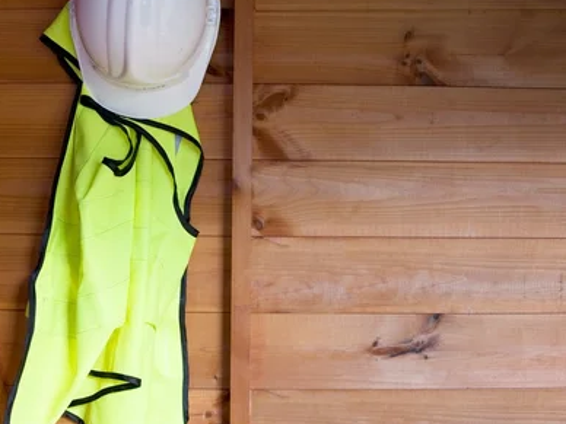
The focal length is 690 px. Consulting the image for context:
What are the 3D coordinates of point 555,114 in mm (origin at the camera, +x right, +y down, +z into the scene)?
(551, -199, 1437)

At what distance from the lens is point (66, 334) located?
1.35m

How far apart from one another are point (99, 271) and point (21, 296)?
0.28 m

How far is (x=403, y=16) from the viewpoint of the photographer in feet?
4.60

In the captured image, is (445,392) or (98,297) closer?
(98,297)

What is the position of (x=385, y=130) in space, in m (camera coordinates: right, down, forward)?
(0.21, -0.17, 1.42)

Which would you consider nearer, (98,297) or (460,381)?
(98,297)

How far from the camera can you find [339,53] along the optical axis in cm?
140

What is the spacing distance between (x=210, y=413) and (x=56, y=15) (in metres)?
0.90

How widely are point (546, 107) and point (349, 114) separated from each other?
0.40 m

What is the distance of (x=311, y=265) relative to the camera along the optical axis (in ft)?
4.77

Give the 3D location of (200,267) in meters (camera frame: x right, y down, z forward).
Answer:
(-0.17, 0.12, 1.45)

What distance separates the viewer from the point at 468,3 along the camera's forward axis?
140cm

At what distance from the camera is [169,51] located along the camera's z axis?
1254mm

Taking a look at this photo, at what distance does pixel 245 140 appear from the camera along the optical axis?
1.37m

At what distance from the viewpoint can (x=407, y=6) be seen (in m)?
1.40

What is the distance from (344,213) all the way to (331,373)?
1.12 ft

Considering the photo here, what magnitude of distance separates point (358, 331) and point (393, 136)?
414 millimetres

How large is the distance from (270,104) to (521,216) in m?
0.56

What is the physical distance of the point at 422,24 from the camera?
1405 millimetres
